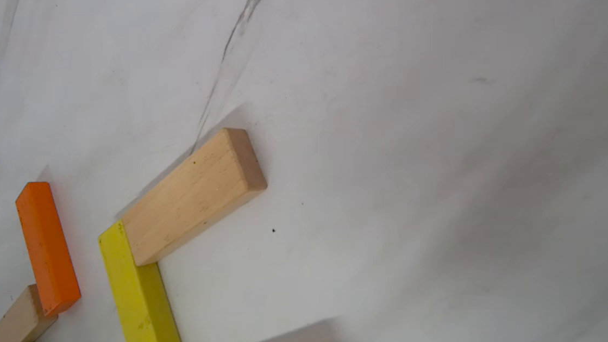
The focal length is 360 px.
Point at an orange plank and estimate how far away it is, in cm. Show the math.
Location: (39, 218)
Edges: (30, 183), (64, 310)
Apparent span = √((64 − 30)² + (310 − 183)²) = 131 px
True span ≈ 9.0 cm
Depth = focal length × true span / apparent span = 360 × 9.0 / 131 = 24.7 cm
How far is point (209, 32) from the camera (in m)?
0.18
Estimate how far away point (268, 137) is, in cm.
15.9
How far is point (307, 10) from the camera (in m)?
0.15
